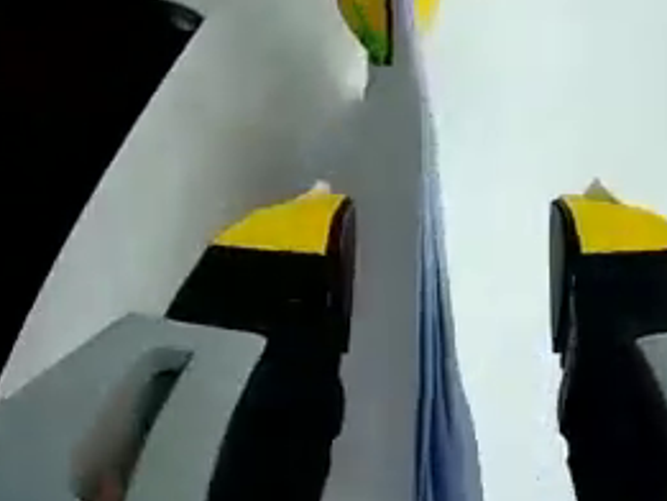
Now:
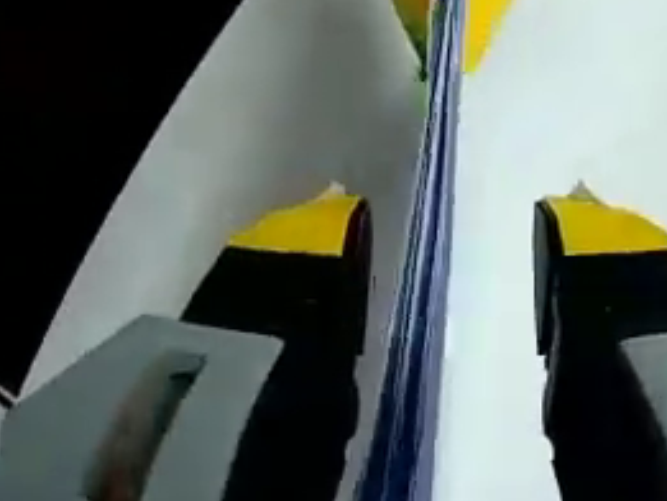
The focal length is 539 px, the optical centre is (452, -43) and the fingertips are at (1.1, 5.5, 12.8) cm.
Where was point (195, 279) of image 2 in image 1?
[175, 281]
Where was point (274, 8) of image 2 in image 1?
[217, 53]
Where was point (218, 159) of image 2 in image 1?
[179, 177]
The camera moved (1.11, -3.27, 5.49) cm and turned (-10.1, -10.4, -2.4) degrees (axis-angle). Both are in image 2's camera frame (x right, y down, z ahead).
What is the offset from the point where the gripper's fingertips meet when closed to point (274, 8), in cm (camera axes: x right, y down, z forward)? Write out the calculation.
In image 1: (217, 53)
Lens distortion: too large to triangulate
Depth: about 35.2 cm
Right of the camera: about -12.1 cm
Down from the camera: about 3.5 cm
From the fingertips = (right, down, depth) - fingertips = (-12.1, 3.5, 35.2) - (1.1, 5.5, 12.8) = (-13.2, -2.0, 22.4) cm
Between the fingers? no
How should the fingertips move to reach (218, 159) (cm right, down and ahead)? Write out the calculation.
In image 1: (179, 177)
Lens distortion: too large to triangulate
Depth: about 27.6 cm
Right of the camera: about -13.6 cm
Down from the camera: about 11.7 cm
From the fingertips = (right, down, depth) - fingertips = (-13.6, 11.7, 27.6) - (1.1, 5.5, 12.8) = (-14.7, 6.2, 14.8) cm
Between the fingers? no
